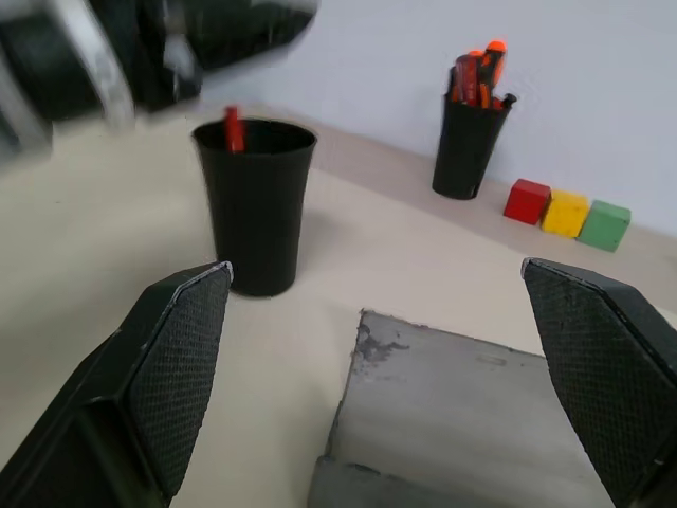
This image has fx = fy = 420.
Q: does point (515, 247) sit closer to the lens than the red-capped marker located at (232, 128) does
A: no
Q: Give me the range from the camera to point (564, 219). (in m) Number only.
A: 0.467
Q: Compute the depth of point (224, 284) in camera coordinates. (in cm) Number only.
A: 9.8
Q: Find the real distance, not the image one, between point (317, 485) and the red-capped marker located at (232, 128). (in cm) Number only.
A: 23.0
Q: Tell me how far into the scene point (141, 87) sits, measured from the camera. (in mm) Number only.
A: 174
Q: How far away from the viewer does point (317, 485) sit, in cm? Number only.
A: 17.3
